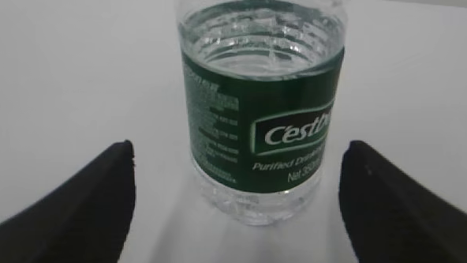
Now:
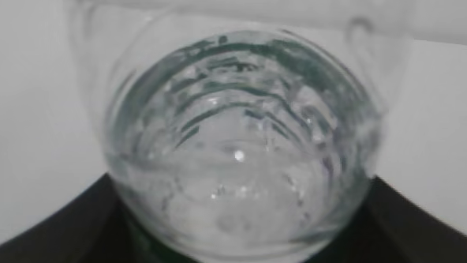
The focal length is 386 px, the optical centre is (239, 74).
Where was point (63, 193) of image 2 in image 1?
out of view
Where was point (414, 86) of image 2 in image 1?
[441, 55]
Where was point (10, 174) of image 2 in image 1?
out of view
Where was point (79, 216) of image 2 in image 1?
on the gripper
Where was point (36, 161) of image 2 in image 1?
out of view
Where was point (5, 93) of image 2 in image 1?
out of view
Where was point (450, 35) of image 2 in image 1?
out of view
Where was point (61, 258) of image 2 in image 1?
on the gripper
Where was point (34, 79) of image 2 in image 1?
out of view
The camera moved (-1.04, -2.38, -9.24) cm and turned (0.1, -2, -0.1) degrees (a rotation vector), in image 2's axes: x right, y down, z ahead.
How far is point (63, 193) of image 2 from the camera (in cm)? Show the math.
Same point in image 1: out of view, so can't triangulate
Estimated depth: about 27.8 cm
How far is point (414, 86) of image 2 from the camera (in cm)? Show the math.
Same point in image 1: (441, 55)
Lens distortion: small
Corrected for the turn = (441, 55) rotated by (-0.1, 2, 0.1) degrees = (459, 56)
Disparity in x = 459 - 414 = 45 px
Pixels from centre = 459 - 239 = 220 px
Depth = (focal length * move right - pixels from centre * move ahead) / disparity = (386 * (-1.04) - 220 * (-9.24)) / 45 = (-401.44 - (-2032.8)) / 45 = 1631.36 / 45 = 36.3 cm
